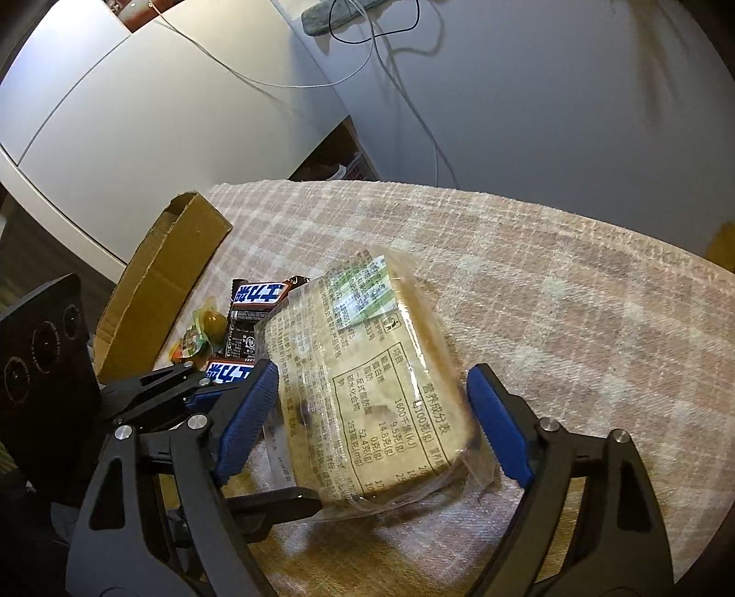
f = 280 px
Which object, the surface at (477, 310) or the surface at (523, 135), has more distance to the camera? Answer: The surface at (523, 135).
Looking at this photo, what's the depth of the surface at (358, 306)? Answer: 4.8 inches.
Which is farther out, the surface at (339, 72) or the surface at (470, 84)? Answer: The surface at (339, 72).
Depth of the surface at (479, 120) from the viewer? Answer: 18.5 inches.
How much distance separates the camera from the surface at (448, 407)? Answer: 3.5 inches.
